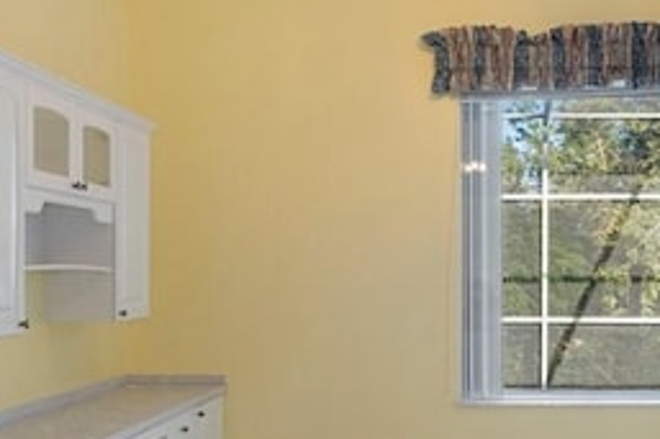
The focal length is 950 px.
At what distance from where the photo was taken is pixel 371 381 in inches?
204

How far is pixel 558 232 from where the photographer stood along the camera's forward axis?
5.18 meters

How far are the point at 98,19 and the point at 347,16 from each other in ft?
4.21

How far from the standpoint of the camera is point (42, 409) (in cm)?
429

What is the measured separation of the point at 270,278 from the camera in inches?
208

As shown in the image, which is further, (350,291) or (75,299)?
(350,291)

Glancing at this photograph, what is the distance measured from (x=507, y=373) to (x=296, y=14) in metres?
2.28

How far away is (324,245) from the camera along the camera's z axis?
17.2ft

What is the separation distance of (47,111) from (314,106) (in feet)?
5.78

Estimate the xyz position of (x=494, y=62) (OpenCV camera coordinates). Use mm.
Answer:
(877, -824, 5036)

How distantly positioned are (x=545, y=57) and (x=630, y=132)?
636 mm

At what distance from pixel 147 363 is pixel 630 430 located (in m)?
2.66

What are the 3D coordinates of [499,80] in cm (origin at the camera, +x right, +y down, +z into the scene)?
(90, -73, 503)

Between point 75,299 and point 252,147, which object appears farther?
point 252,147

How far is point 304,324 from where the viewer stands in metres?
5.24

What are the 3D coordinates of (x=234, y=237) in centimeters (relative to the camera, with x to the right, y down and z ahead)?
(-51, 11, 532)

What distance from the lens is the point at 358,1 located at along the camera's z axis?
5275mm

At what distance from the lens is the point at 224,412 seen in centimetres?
525

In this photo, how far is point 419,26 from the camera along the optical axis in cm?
521

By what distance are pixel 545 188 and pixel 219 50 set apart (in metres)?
1.95
